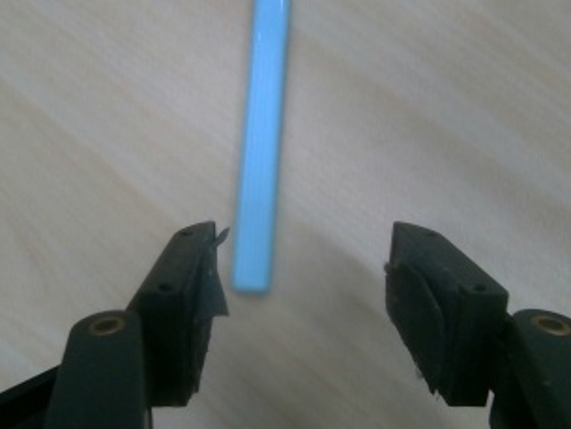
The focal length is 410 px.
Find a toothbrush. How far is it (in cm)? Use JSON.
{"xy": [259, 141], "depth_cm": 13.3}
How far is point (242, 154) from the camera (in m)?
0.135
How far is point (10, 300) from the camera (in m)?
0.136
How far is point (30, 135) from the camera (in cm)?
14.5
